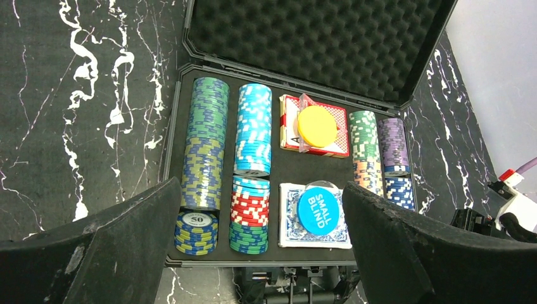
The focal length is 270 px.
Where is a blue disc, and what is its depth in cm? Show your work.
Location: (318, 202)
Edges: (318, 187), (318, 234)
Size in pixels = 234 - 187 = 47 px
Real size ≈ 4.9 cm
Distance = focal length * real size / size in pixels = 270 * 4.9 / 47 = 28.1 cm
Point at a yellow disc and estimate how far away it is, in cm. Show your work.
Location: (318, 128)
Edges: (305, 109), (330, 144)
Size in pixels = sqrt((330 - 305)^2 + (144 - 109)^2) = 43 px
Real size ≈ 4.9 cm
Distance = focal length * real size / size in pixels = 270 * 4.9 / 43 = 30.8 cm
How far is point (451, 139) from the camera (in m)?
0.53
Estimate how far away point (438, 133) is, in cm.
51.5
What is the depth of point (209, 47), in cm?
31.3
